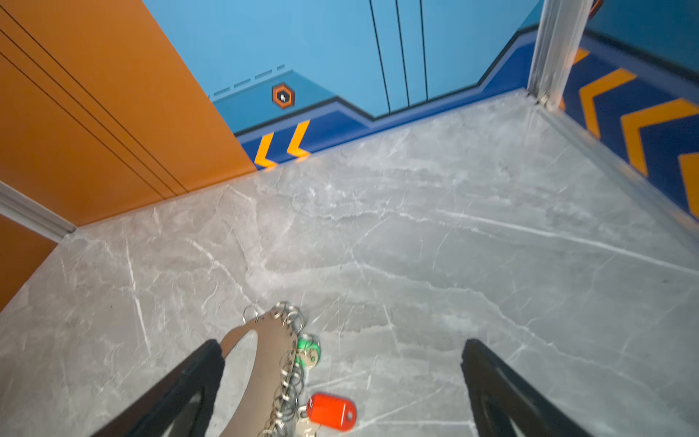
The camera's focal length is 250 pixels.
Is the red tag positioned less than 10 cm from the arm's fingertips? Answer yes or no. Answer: no
